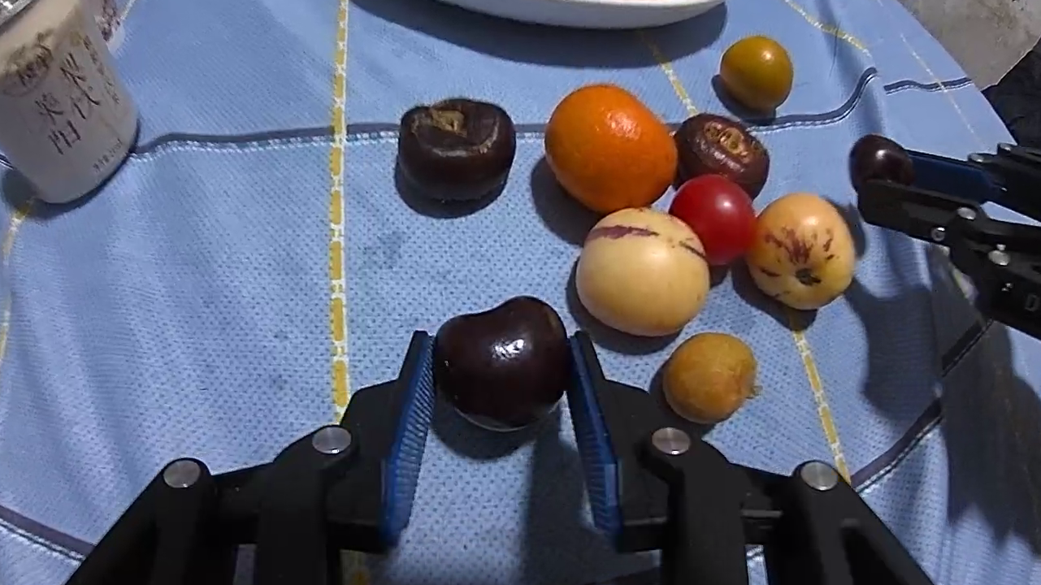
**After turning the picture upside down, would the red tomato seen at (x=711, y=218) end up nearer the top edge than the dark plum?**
no

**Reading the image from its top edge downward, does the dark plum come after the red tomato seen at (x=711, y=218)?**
yes

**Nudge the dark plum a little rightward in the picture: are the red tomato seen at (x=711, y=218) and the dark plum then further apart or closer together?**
closer together

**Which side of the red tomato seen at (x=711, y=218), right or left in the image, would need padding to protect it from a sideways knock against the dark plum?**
left

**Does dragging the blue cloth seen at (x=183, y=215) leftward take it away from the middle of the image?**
yes

